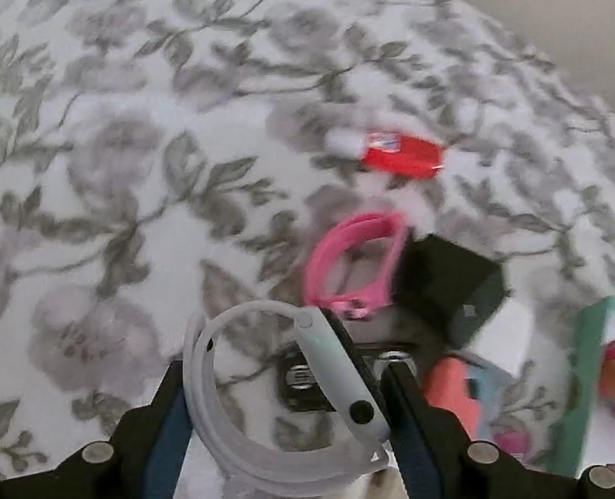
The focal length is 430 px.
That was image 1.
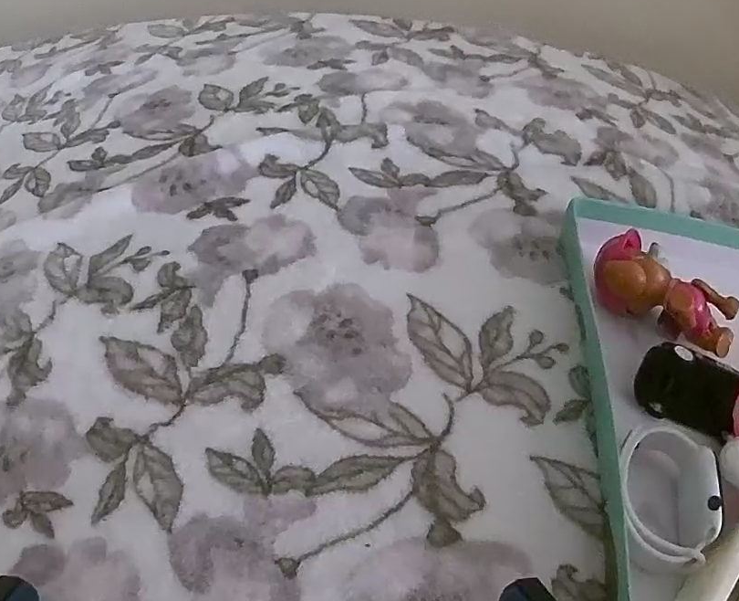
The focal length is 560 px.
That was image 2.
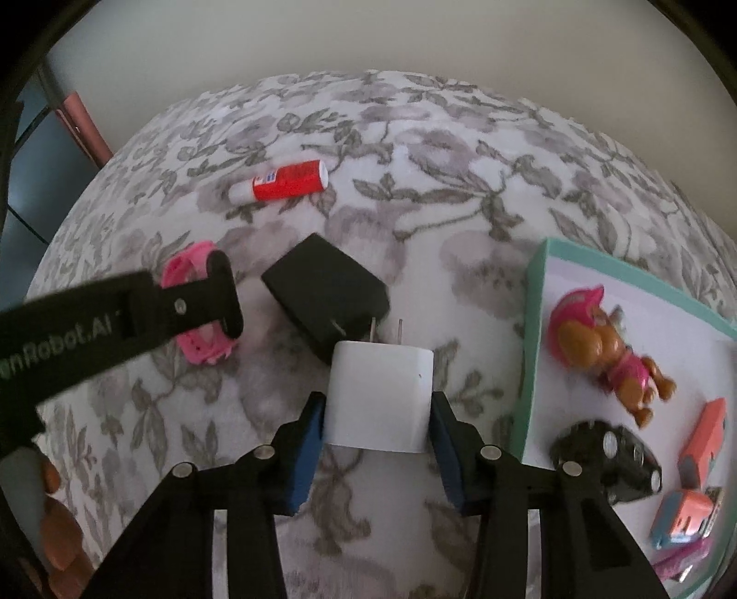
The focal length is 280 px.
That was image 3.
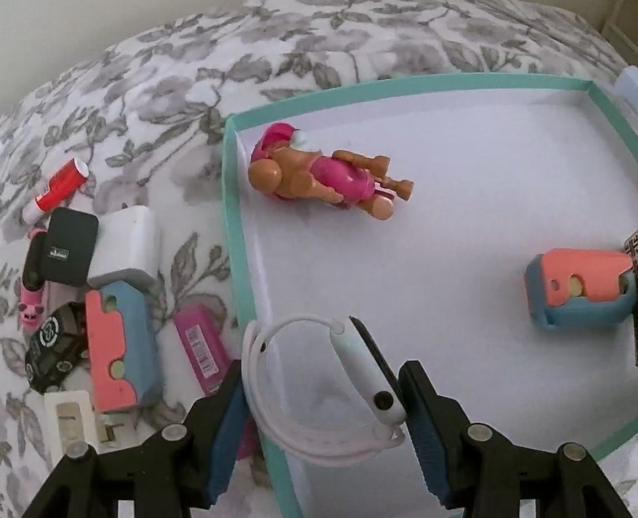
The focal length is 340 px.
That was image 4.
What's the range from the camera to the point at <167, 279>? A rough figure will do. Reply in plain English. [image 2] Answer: The camera is separated from the point at <167, 279> by 281 millimeters.
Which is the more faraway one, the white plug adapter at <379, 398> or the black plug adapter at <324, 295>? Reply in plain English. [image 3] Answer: In terms of distance to the camera, between the white plug adapter at <379, 398> and the black plug adapter at <324, 295> the larger belongs to the black plug adapter.
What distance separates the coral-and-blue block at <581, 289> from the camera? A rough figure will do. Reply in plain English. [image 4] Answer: Looking through the camera, the coral-and-blue block at <581, 289> is about 128 millimeters away.
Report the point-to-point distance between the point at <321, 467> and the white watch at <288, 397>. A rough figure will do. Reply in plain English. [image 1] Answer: Measured in 3D, the distance from the point at <321, 467> to the white watch at <288, 397> is 81 millimeters.
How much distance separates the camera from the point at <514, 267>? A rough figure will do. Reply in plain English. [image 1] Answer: The camera is separated from the point at <514, 267> by 257 millimeters.
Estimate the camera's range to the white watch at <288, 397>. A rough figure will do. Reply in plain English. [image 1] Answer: The depth of the white watch at <288, 397> is 189 millimeters.
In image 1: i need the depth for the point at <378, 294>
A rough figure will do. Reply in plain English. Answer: The distance from the camera to the point at <378, 294> is 194 millimeters.
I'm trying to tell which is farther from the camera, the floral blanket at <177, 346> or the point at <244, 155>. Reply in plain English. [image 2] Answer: Comparing the floral blanket at <177, 346> with the point at <244, 155>, the object at greater depth is the point at <244, 155>.
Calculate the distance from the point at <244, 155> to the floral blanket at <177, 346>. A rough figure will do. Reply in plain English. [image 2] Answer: The 3D distance between the point at <244, 155> and the floral blanket at <177, 346> comes to 144 millimeters.
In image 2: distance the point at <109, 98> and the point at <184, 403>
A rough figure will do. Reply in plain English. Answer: Between the point at <109, 98> and the point at <184, 403>, the distance is 316 millimeters.
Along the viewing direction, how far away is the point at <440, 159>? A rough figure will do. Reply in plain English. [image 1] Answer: In camera coordinates, the point at <440, 159> has a depth of 259 millimeters.
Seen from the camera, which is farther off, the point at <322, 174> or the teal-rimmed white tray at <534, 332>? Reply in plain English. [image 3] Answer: Of the point at <322, 174> and the teal-rimmed white tray at <534, 332>, the one sitting further away is the point at <322, 174>.
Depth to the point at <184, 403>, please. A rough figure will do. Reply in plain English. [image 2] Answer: From the lens, the point at <184, 403> is about 235 millimeters away.
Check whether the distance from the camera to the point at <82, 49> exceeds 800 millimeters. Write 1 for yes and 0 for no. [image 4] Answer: 0
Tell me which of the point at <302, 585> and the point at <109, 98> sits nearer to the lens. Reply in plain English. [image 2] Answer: Comparing the point at <302, 585> with the point at <109, 98>, the nearer to the camera is the point at <302, 585>.
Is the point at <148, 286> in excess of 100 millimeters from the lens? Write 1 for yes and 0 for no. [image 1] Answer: 1
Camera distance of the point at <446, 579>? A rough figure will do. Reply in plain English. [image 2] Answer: Judging by eye, the point at <446, 579> is 191 millimeters from the camera.
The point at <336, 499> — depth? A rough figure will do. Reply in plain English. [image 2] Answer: The camera's distance to the point at <336, 499> comes out to 211 millimeters.
